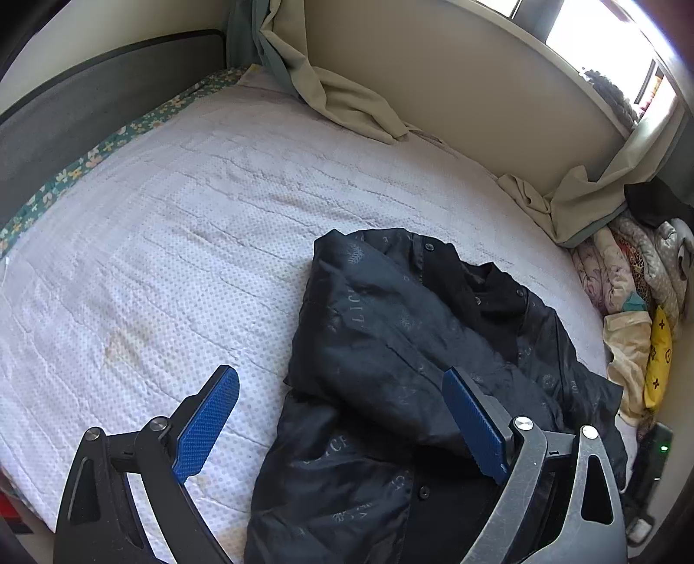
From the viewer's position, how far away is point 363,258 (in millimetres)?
286

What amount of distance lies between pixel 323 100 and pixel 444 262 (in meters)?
0.560

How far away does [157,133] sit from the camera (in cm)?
44.0

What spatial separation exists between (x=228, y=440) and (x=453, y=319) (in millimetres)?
285

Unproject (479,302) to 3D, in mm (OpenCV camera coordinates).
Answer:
(219, 12, 376)

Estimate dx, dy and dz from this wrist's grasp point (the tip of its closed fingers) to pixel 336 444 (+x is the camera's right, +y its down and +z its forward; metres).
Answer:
(-0.002, 0.094, 0.072)

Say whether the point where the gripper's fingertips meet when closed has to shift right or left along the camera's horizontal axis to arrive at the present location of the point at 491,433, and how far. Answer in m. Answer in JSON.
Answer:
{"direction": "right", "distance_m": 0.050}

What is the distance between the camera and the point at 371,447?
0.213m

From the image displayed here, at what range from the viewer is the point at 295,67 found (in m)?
0.532

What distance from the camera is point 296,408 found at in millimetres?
216

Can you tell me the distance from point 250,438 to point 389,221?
0.385 metres

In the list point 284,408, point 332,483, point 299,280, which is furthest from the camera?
point 299,280

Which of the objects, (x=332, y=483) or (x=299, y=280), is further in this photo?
(x=299, y=280)

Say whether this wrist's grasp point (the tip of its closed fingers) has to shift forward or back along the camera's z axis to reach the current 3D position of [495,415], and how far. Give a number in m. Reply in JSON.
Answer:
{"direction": "back", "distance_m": 0.057}

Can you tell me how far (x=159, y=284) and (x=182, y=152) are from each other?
1.068 feet

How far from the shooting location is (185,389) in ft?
0.722

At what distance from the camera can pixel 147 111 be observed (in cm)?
46.0

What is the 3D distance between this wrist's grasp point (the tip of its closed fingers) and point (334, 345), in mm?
105

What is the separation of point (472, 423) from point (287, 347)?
0.224 metres

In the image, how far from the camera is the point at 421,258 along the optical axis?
36.3 centimetres

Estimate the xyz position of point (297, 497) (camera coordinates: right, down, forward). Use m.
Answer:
(-0.034, 0.165, 0.168)

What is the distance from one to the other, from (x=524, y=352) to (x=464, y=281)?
16.0cm

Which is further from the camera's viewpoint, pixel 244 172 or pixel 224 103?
pixel 224 103

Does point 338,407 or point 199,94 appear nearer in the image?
point 338,407

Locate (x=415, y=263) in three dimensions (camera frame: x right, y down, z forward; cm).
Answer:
(10.5, -4.2, 35.8)

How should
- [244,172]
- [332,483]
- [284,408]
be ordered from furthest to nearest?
1. [244,172]
2. [284,408]
3. [332,483]

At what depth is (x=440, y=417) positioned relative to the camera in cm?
20.8
